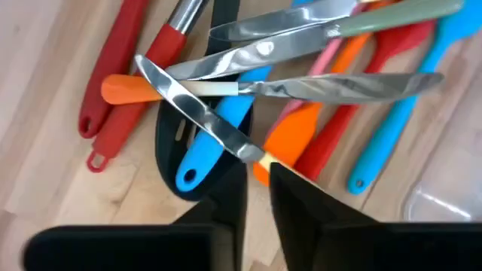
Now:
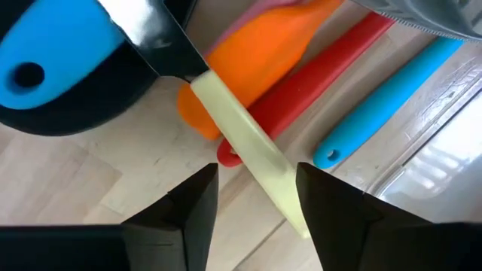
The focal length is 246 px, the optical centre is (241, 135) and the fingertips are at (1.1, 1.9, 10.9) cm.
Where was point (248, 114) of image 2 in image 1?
[292, 169]
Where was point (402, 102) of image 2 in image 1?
[399, 132]
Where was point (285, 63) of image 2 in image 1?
[306, 137]
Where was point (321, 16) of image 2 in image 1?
[317, 107]
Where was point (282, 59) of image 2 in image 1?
[306, 134]
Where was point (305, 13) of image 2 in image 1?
[307, 109]
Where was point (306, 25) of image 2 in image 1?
[310, 114]
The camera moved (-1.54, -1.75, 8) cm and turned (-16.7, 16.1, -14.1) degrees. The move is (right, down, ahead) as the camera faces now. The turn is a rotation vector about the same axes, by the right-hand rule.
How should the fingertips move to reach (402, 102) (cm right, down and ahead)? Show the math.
In image 1: (399, 132)
Lens distortion: small
With the camera's turn undone = (399, 132) rotated by (16.7, -16.1, 14.1) degrees = (322, 91)
Shift in x = 322 − 402 = -80 px
Pixels from centre = 322 − 241 = 81 px
Depth = (focal length × move right − pixels from centre × move ahead) / shift = (246 × (-1.54) − 81 × 8) / (-80) = (-378.84 − 648) / (-80) = -1026.84 / (-80) = 12.8 cm
Right of the camera ≈ 8.5 cm
Down from the camera ≈ -1.8 cm
Offset = (right, down, depth) − fingertips = (8.5, -1.8, 12.8) − (1.1, 1.9, 10.9) = (7.4, -3.7, 1.9) cm
Would the fingertips close on that exact spot? no
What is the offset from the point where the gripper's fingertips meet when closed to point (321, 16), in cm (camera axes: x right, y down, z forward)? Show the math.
In image 1: (317, 107)
Lens distortion: small
With the camera's turn undone = (317, 107) rotated by (16.7, -16.1, 14.1) degrees = (262, 45)
Shift in x = 262 − 321 = -59 px
Pixels from centre = 262 − 241 = 21 px
Depth = (focal length × move right − pixels from centre × move ahead) / shift = (246 × (-1.54) − 21 × 8) / (-59) = (-378.84 − 168) / (-59) = -546.84 / (-59) = 9.3 cm
Right of the camera = (x − centre x) × depth / focal length = (321 − 241) × 9.3 / 246 = 3.0 cm
Down from the camera = (y − centre y) × depth / focal length = (16 − 135) × 9.3 / 246 = -4.5 cm
Offset = (right, down, depth) − fingertips = (3.0, -4.5, 9.3) − (1.1, 1.9, 10.9) = (1.9, -6.4, -1.6) cm
Would the fingertips close on that exact spot? no
